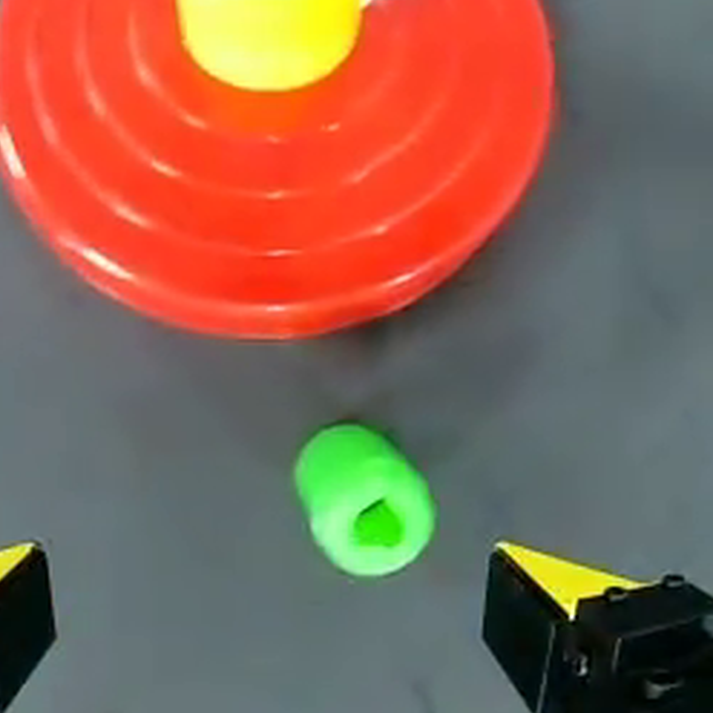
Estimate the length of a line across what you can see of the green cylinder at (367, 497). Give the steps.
Physical size ~ 2.5 cm
Edge pixels: (308, 518), (425, 477)
Apparent size = sqrt((425 - 308)**2 + (518 - 477)**2) = 124 px
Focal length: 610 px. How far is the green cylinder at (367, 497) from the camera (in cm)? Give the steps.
Distance from the camera = focal length * physical size / apparent size = 610 * 2.5 / 124 = 12.3 cm
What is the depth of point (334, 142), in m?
0.147
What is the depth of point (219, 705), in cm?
16.3
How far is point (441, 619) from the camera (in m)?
0.165
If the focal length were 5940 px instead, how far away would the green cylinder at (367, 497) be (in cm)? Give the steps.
Distance from the camera = focal length * physical size / apparent size = 5940 * 2.5 / 124 = 119.8 cm
